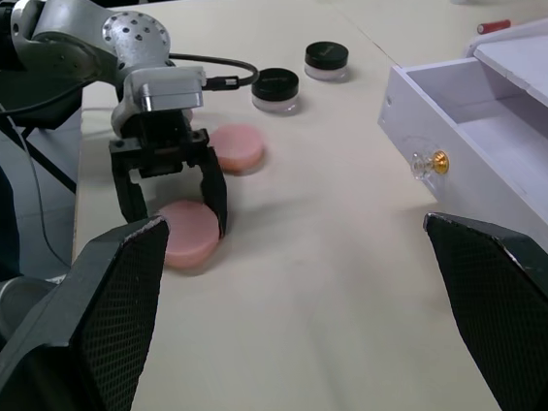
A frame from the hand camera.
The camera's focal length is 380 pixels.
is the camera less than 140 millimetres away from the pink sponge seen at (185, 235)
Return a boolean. False
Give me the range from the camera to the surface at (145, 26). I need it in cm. 30.7 centimetres.
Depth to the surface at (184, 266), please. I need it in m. 0.280 metres from the camera.
